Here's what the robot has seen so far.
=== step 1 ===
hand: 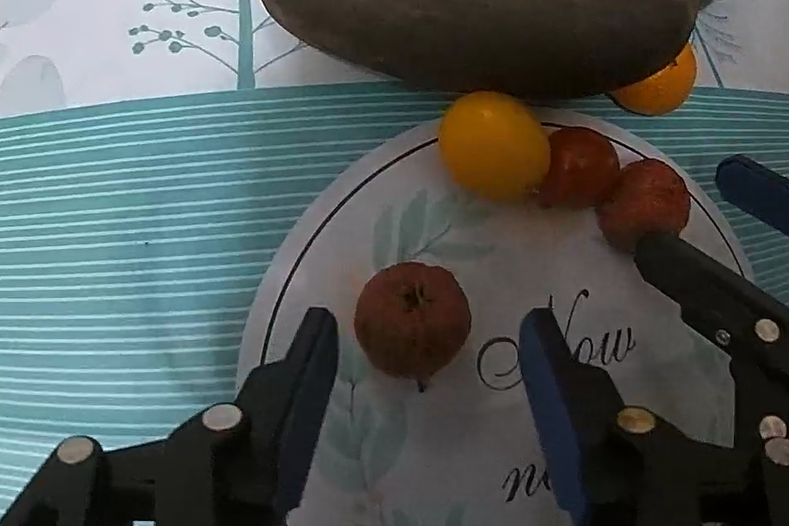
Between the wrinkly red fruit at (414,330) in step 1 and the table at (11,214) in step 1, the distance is 14 cm.
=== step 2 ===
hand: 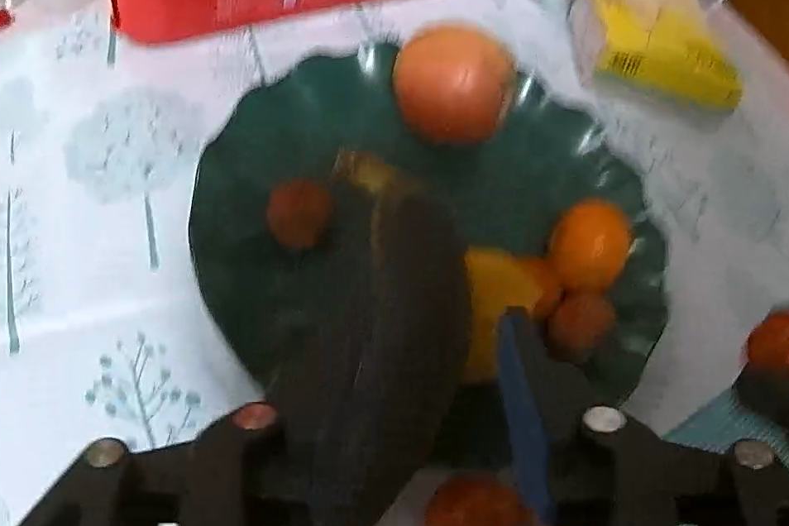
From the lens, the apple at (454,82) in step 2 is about 25 cm away.
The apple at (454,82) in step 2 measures 6 cm across.
